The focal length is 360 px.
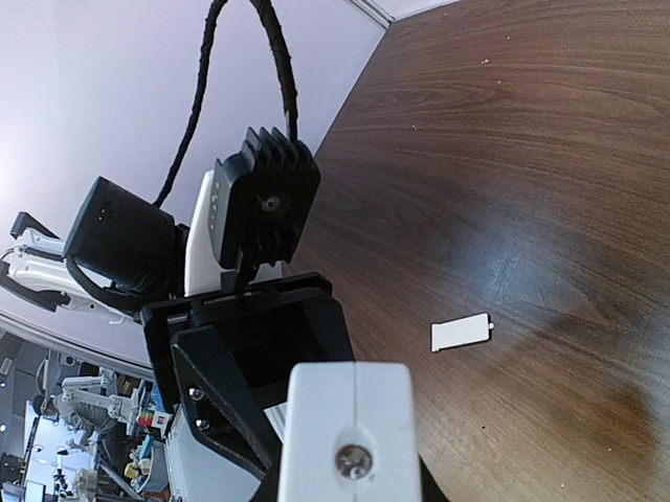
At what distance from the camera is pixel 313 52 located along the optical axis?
2.294ft

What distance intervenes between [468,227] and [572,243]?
11.4cm

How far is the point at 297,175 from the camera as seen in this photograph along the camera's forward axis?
0.125m

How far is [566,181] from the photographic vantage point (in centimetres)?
26.6

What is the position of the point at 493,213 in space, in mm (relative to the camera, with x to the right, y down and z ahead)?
(149, -34, 323)

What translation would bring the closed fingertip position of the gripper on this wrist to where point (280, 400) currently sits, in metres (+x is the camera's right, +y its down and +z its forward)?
(-0.033, 0.025, 0.081)

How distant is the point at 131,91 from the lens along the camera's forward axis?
0.565 m

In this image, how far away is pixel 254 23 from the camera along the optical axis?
628mm

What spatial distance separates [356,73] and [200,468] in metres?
0.943

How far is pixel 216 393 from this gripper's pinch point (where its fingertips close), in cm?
5.3

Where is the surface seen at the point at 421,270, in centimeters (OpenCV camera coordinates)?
(8.7, 2.3, 37.3)

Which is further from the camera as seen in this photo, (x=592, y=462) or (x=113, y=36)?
(x=113, y=36)

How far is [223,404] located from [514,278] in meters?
0.256

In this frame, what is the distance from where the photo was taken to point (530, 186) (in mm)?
298

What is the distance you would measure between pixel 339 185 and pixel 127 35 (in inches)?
20.79

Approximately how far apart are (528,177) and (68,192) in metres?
0.771

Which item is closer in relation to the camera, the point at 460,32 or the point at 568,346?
the point at 568,346

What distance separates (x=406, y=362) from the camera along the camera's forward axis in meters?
0.340

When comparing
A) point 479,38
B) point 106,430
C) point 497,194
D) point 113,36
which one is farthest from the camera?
point 106,430

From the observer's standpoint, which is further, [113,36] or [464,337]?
[113,36]

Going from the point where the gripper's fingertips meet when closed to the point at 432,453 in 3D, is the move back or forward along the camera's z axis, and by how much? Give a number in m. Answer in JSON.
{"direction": "back", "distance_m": 0.021}

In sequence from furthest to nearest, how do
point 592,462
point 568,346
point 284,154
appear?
point 568,346 > point 592,462 > point 284,154

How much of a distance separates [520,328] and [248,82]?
0.666 meters

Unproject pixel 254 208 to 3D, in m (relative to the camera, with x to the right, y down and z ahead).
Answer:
(-0.031, -0.015, 0.126)

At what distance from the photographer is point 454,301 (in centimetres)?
32.3

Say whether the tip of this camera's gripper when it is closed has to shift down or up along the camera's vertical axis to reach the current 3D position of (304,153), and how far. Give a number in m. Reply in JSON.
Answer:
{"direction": "up", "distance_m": 0.089}

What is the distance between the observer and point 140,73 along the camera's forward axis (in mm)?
562
